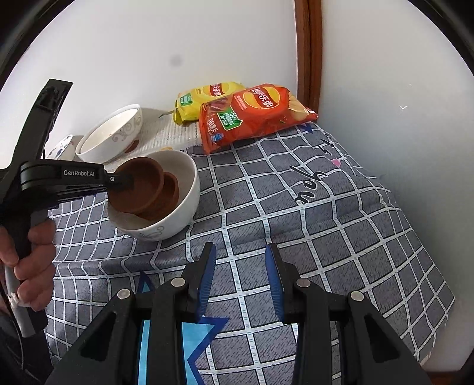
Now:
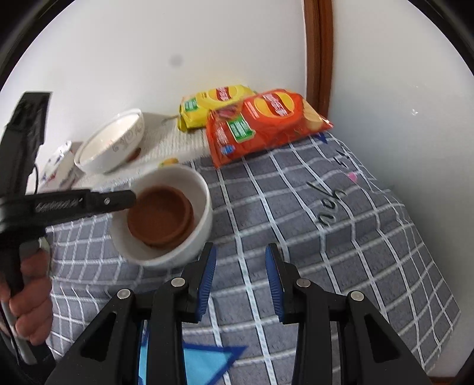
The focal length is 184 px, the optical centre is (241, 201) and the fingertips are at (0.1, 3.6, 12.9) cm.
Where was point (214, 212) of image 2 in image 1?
[202, 192]
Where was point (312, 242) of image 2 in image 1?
[292, 217]
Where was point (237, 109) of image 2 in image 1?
[227, 102]
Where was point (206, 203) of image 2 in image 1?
[193, 181]
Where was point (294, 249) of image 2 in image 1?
[275, 223]
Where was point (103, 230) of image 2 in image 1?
[100, 214]
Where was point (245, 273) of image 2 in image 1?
[228, 245]
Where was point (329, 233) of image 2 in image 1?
[309, 209]
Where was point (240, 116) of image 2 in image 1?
[229, 108]
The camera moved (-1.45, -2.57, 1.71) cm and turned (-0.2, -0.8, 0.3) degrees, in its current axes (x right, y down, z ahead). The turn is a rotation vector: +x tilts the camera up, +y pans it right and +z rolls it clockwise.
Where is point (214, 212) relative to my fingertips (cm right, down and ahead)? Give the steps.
In image 1: (202, 192)
Lens distortion: small
Without the rotation = (202, 192) rotated by (0.2, 0.8, -0.3) degrees = (205, 192)
Parallax in y = 192 - 212 = -20 px
Pixels from centre = 192 - 201 = -9 px
Depth = (focal length * move down - pixels from centre * move ahead) / parallax = (184 * (-2.57) - (-9) * 1.71) / (-20) = (-472.88 - (-15.39)) / (-20) = -457.49 / (-20) = 22.9 cm
Right of the camera = (x - centre x) * depth / focal length = (214 - 241) * 22.9 / 184 = -3.4 cm
Down from the camera = (y - centre y) * depth / focal length = (212 - 201) * 22.9 / 184 = 1.4 cm
Offset = (right, down, depth) - fingertips = (-3.4, 1.4, 22.9) - (0.1, 3.6, 12.9) = (-3.5, -2.2, 10.0) cm
Would closing now pinch that exact spot? no
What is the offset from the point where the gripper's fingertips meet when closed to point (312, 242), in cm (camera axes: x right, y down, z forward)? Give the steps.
In image 1: (292, 217)
Lens distortion: too large to triangulate
Estimated depth ≈ 17.1 cm
Right of the camera ≈ 7.2 cm
Down from the camera ≈ 4.1 cm
Offset = (right, down, depth) - fingertips = (7.2, 4.1, 17.1) - (0.1, 3.6, 12.9) = (7.1, 0.5, 4.2) cm
Would closing now pinch that exact spot? no
